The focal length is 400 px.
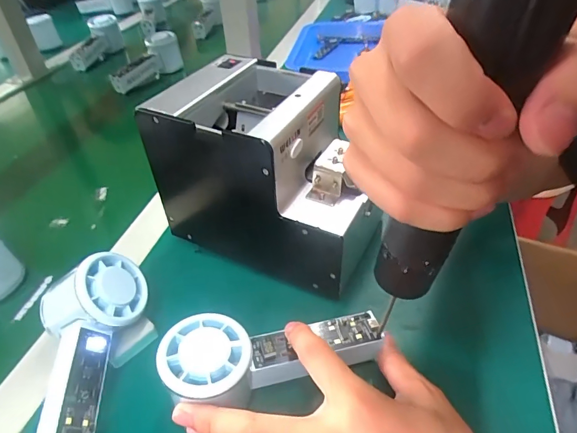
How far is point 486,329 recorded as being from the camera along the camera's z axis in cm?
30.6

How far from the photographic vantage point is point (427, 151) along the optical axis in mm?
145

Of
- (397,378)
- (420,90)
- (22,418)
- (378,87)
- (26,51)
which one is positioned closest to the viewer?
(420,90)

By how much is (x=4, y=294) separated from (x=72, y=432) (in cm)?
19.5

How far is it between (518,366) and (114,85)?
708 millimetres

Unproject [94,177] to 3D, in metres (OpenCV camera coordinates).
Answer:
(-0.388, -0.078, 0.802)

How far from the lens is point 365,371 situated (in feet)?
0.972

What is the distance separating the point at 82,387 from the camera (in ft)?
0.867

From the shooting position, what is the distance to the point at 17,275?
0.380 m

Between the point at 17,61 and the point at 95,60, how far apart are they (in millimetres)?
158

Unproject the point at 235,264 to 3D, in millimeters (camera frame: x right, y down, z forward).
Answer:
(-51, 46, 384)

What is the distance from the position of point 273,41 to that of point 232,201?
1197 mm

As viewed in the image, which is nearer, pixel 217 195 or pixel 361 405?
pixel 361 405

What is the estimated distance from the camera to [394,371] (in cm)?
26.3

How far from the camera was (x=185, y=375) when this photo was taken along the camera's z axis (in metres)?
0.238

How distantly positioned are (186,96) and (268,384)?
25.4 centimetres

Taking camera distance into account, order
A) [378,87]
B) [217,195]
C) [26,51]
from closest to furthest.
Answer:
[378,87] → [217,195] → [26,51]

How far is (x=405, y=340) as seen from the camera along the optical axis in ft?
1.028

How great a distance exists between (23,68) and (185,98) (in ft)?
1.907

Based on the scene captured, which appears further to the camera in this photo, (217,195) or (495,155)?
(217,195)

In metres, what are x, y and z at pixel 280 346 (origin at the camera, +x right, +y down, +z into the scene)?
(-0.006, 0.089, 0.275)

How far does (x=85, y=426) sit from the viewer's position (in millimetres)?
253

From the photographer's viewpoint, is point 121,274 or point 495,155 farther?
point 121,274
